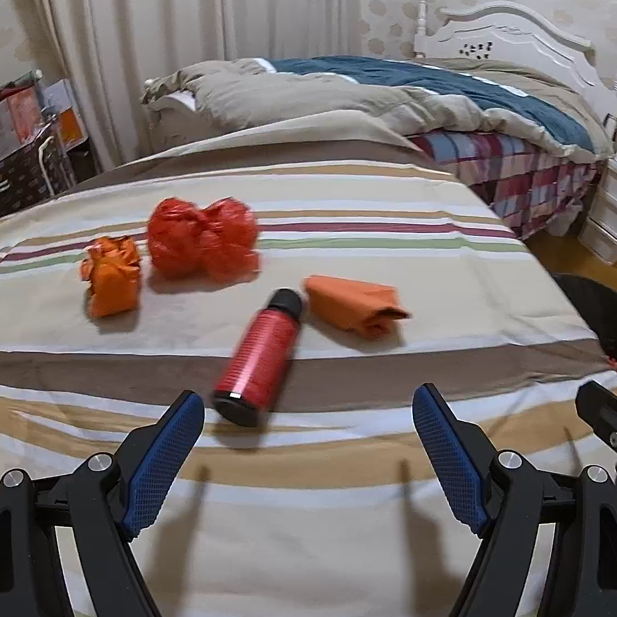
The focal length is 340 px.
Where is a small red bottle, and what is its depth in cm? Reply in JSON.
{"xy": [248, 386], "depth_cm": 13.0}
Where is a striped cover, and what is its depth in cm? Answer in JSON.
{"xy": [313, 530], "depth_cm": 10.7}
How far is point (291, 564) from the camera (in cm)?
9.7
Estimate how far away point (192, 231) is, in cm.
19.3
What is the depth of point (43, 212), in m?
0.301
